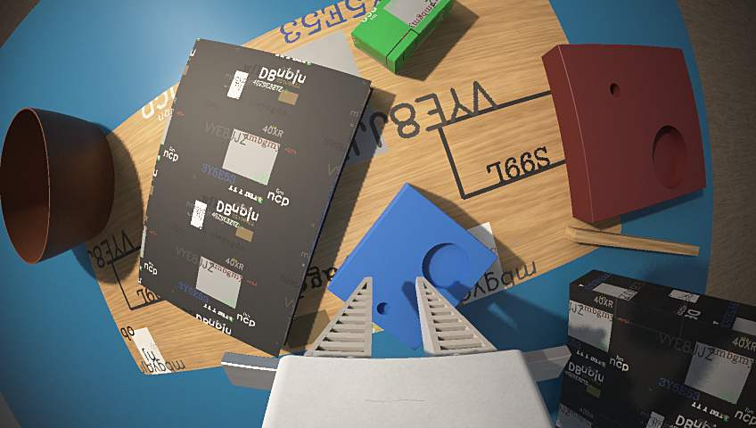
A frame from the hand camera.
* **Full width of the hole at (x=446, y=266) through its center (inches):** 1
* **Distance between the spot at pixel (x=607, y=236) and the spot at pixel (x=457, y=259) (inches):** 5
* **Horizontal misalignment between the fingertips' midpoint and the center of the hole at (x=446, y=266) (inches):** 1
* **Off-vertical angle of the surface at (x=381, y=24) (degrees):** 90
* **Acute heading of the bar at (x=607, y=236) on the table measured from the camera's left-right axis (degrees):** 7
